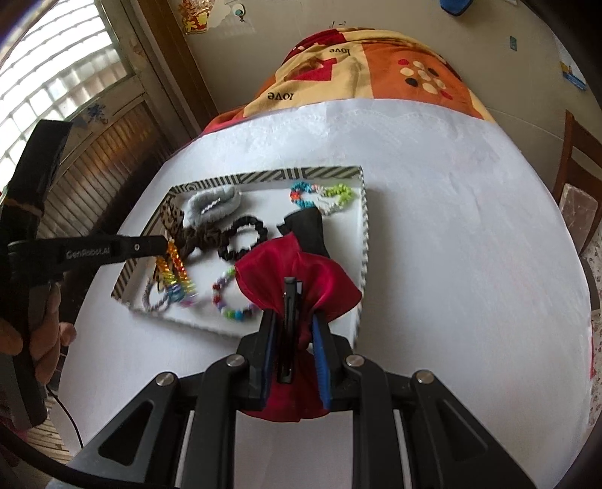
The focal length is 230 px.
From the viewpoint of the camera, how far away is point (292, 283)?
0.388ft

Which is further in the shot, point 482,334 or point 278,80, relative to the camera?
point 278,80

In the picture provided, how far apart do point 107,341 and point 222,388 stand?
339 mm

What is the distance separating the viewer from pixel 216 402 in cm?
5.6

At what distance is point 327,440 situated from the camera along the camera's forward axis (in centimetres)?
14.9

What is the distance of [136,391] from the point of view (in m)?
0.205

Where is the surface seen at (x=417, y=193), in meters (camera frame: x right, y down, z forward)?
(0.169, -0.084, 0.268)

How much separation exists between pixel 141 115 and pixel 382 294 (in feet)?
2.412

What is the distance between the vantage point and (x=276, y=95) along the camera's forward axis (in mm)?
385

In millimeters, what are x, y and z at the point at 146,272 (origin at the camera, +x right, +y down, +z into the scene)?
(-223, 24, 307)

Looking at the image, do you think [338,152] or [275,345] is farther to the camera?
[338,152]

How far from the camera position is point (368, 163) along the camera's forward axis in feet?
0.994

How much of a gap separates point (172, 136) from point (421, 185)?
0.719 m

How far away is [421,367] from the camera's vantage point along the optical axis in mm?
164

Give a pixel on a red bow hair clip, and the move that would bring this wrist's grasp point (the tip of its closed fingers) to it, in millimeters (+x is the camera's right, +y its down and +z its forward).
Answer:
[301,278], offset (4, -25, -5)

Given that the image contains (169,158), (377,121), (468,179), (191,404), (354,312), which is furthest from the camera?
(169,158)

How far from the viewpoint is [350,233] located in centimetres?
25.9

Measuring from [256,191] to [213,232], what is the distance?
0.316 ft
